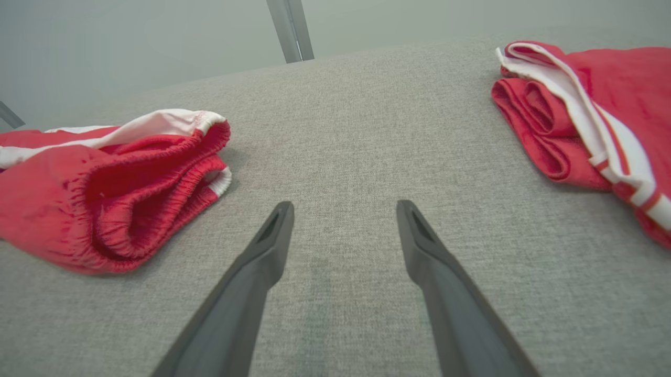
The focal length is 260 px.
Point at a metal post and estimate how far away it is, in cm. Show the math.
Location: (291, 28)
Endpoints: (276, 32), (306, 25)
Size in the image = √((306 - 276)² + (32 - 25)²) = 31 px
Actual size ≈ 7.0 cm
Depth = focal length · actual size / size in the image = 260 · 7.0 / 31 = 58.7 cm
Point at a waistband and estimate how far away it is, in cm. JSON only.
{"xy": [131, 209], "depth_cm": 13.1}
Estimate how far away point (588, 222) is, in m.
0.120
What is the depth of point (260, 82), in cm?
28.8
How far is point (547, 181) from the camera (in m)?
0.137
